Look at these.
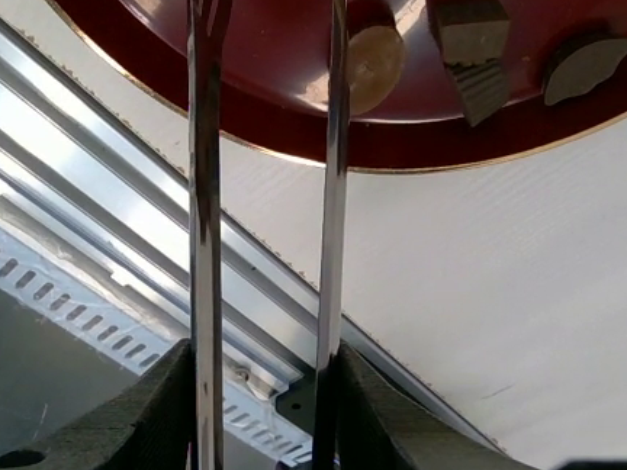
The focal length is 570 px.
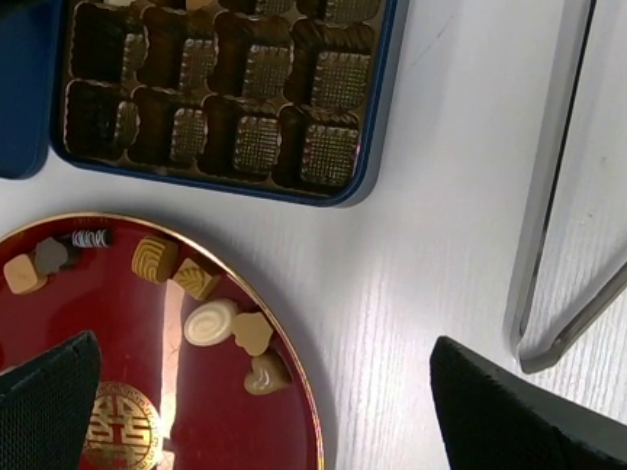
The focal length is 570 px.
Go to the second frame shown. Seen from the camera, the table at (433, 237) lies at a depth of 33 centimetres.
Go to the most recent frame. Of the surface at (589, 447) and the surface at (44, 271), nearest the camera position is the surface at (589, 447).
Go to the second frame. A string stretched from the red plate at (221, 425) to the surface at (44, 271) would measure 16 centimetres.
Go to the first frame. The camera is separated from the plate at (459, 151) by 24 centimetres.
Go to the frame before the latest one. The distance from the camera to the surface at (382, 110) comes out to 24 centimetres.
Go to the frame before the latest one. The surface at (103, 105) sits 25 centimetres from the camera.
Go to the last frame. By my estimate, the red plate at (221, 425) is 36 centimetres from the camera.
